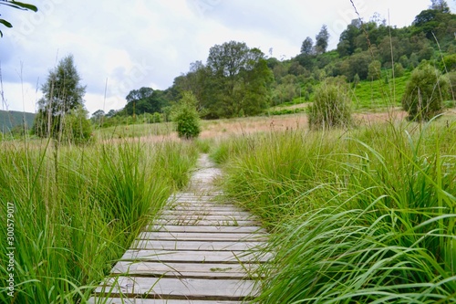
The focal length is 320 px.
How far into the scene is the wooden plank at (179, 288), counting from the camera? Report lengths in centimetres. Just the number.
183.9
